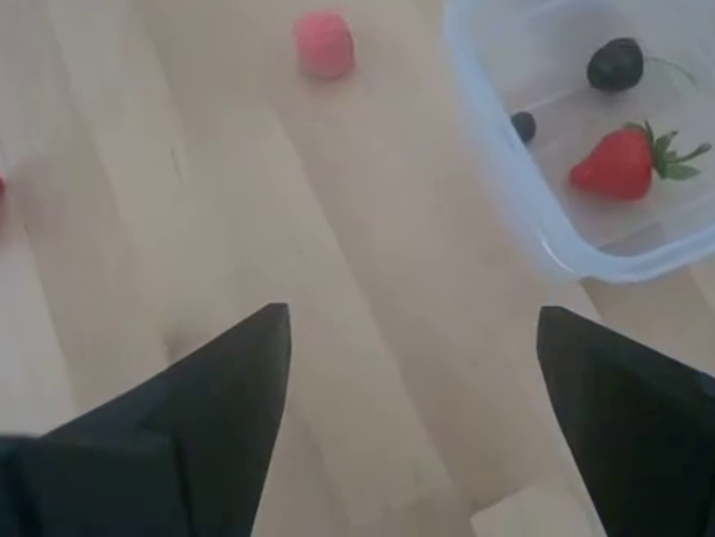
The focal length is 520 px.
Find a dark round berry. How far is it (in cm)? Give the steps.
Position in the image: (616, 69)
Opposite edges: (589, 65), (643, 65)
Apparent size = 643 - 589 = 54 px
Actual size ≈ 2.6 cm
Distance from the camera = focal length · actual size / apparent size = 520 · 2.6 / 54 = 25.0 cm
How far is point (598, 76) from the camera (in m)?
0.257
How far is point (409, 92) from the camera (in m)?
0.274
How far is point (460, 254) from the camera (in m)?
0.252
